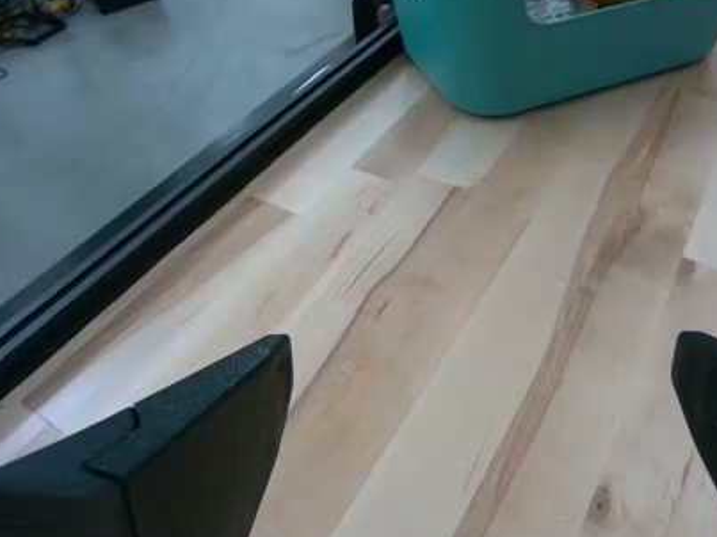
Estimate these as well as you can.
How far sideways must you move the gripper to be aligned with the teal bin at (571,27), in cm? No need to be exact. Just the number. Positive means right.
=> 8
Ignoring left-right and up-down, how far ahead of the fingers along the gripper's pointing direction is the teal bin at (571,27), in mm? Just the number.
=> 307
